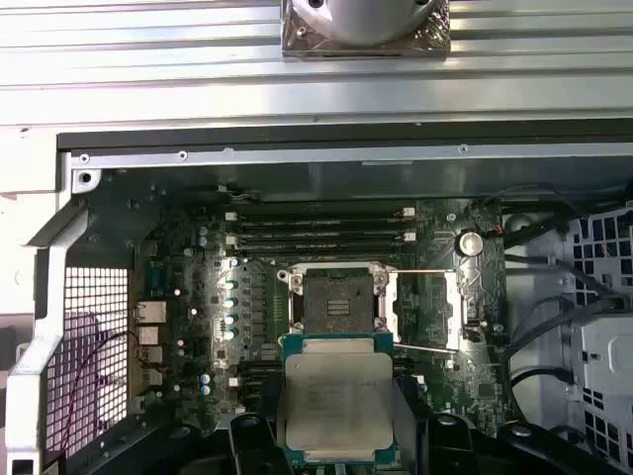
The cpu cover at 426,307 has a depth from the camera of 33.2 centimeters.
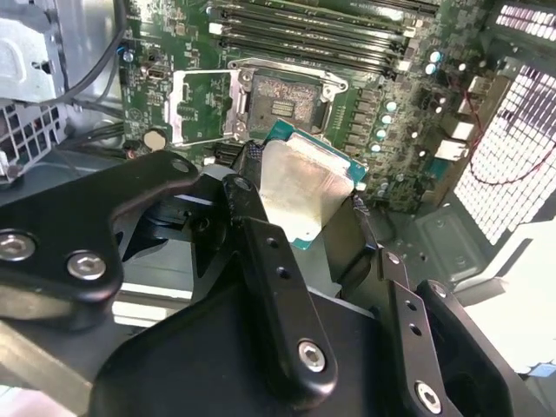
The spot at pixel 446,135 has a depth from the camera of 29.5 centimeters.
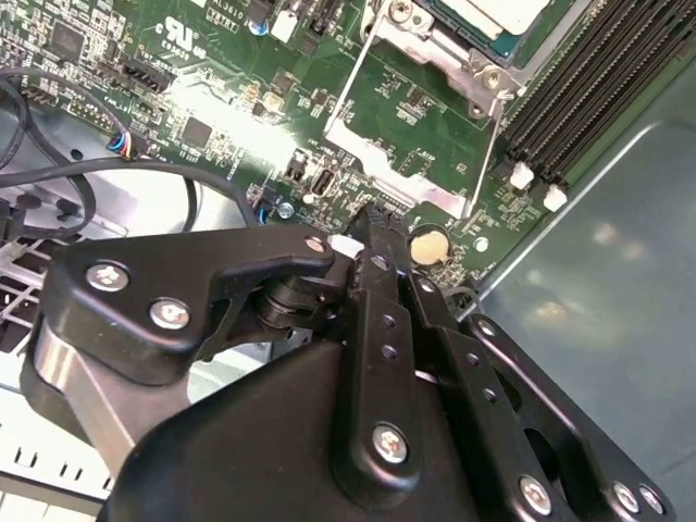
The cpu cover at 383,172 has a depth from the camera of 20.2 centimeters.
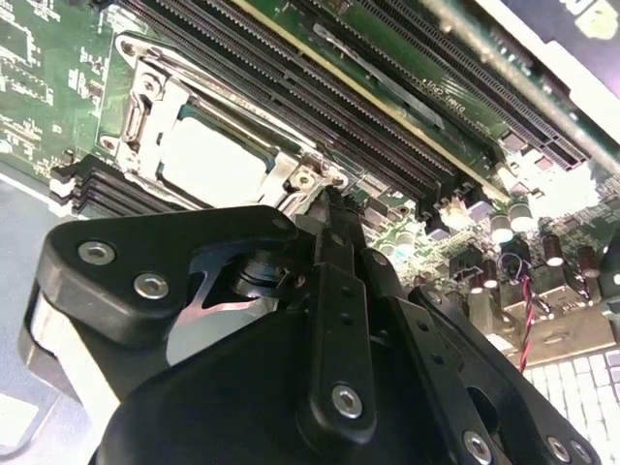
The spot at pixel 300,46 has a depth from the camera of 9.4 centimeters.
